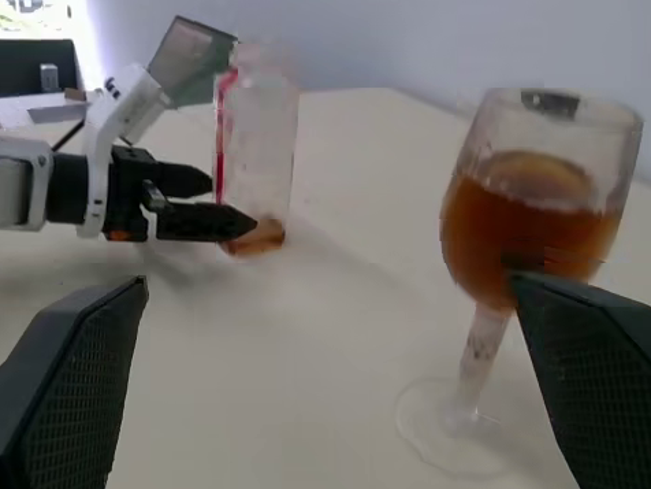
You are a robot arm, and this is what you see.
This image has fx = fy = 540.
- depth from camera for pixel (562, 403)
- The distance between the lens and pixel (562, 403) is 8.9 cm.
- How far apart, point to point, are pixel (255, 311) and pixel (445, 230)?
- Pixel (255, 311) and pixel (445, 230) are 17.4 cm apart.
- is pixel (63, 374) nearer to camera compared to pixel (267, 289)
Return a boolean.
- true
